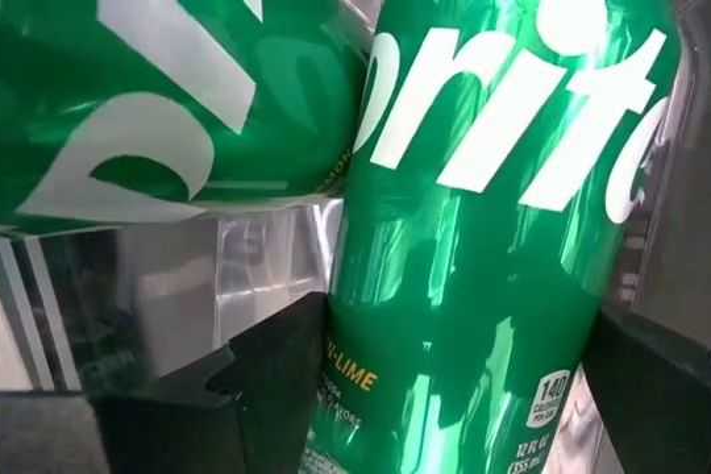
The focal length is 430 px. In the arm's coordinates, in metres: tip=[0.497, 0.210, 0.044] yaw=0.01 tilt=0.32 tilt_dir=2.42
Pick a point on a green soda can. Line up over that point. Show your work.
Green soda can: pixel (478, 263)
Going straight down, the gripper lands at: (455, 315)
Gap right in the picture ≈ 0.009 m
Gap up in the picture ≈ 0.019 m
Picture right, in the arm's axes = (cos(yaw), sin(yaw)) = (cos(0.01), sin(0.01)) = (1.000, 0.010)
Picture up, in the arm's axes = (-sin(yaw), cos(yaw)) = (-0.010, 1.000)
Move = gap right × picture right + gap up × picture up = 0.009 × (1.000, 0.010) + 0.019 × (-0.010, 1.000) = (0.009, 0.019) m
Target = tip + move = (0.497, 0.210) + (0.009, 0.019) = (0.506, 0.229) m
Length of the move = √(0.009² + 0.019²) = 0.021 m
Lined up before the move (within 0.02 m)? 0.021 ≥ 0.02, so no
